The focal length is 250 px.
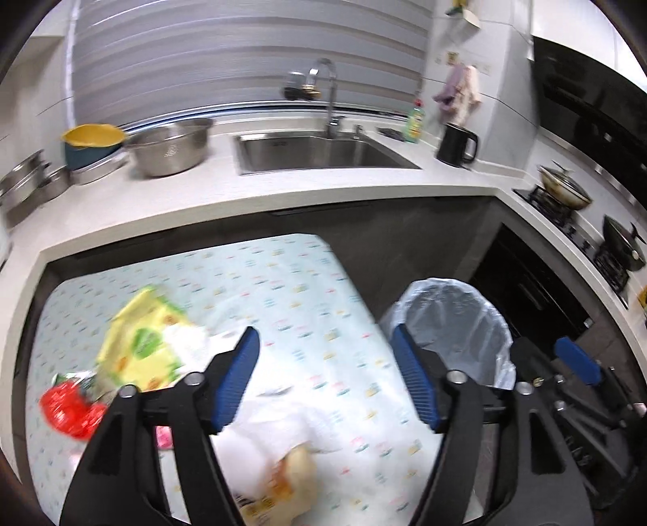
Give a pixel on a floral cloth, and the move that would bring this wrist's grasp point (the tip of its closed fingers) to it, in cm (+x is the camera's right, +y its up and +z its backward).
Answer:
(283, 291), offset (-6.5, -1.1, -26.2)

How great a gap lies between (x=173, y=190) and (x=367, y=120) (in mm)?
933

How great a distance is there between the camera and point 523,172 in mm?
1056

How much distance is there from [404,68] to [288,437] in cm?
142.5

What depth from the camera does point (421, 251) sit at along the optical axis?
0.886 metres

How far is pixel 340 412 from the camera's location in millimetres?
260

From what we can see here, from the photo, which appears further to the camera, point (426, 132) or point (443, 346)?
point (426, 132)

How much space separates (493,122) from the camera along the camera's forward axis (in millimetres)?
743

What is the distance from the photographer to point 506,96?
0.660 metres

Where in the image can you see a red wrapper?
(67, 409)

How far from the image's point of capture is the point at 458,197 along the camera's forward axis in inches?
29.99

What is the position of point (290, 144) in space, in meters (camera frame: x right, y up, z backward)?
(-0.136, 0.469, -0.902)

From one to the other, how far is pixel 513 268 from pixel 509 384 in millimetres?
760

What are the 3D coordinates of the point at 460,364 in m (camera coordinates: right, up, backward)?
(0.300, -0.224, -0.457)

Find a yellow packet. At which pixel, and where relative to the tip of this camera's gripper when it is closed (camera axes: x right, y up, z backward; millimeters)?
[142, 344], offset (-237, -72, -117)

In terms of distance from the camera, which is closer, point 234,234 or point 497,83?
point 234,234

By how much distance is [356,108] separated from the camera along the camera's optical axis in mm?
1014

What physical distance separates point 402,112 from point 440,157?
17.25 inches

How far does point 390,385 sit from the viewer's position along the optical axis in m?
0.289

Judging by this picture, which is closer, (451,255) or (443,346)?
(443,346)
